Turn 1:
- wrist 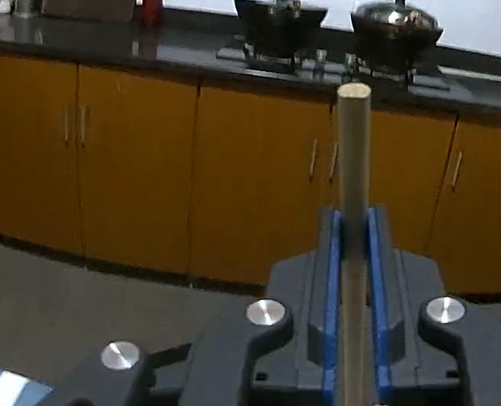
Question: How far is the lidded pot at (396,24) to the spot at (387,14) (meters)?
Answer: 0.05 meters

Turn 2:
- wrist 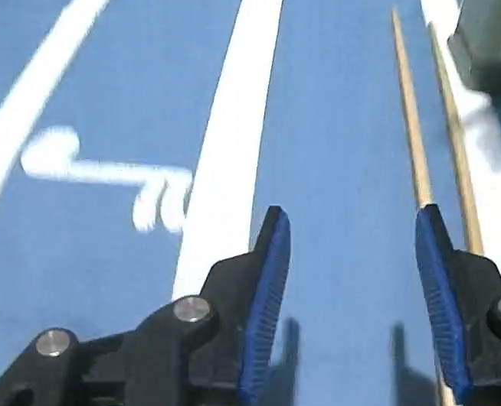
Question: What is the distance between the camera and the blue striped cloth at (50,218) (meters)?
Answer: 0.21 meters

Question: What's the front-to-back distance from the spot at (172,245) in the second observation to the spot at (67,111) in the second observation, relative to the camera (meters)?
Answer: 0.05 meters

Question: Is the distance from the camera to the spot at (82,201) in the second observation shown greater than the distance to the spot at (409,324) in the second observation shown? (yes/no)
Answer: Yes

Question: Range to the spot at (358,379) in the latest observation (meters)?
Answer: 0.17 meters

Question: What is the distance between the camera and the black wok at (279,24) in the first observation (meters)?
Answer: 1.39 meters

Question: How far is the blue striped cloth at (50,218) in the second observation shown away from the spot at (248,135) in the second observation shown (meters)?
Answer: 0.11 meters

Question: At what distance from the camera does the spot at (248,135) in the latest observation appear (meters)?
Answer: 0.24 meters

